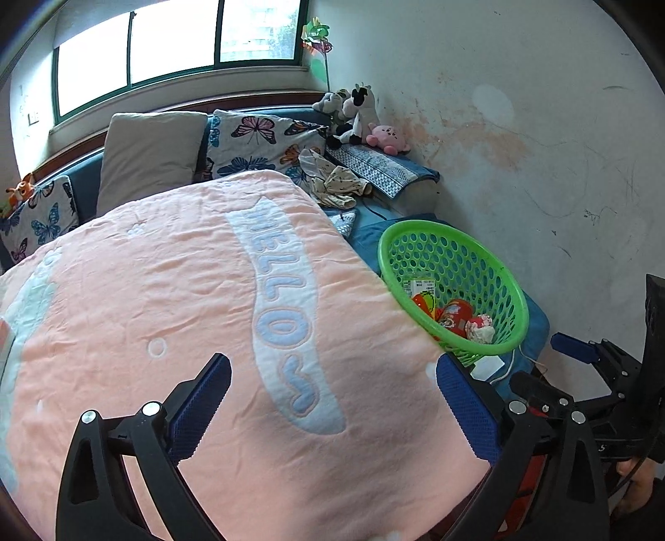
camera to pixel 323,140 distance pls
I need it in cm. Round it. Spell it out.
One hundred eighteen centimetres.

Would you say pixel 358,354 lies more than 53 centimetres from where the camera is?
No.

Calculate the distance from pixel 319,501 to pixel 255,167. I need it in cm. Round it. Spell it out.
One hundred seventeen centimetres.

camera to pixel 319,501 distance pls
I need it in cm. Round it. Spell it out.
Fifteen centimetres.

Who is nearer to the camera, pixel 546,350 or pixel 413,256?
Pixel 413,256.

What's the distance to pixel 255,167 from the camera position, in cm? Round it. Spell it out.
One hundred four centimetres.

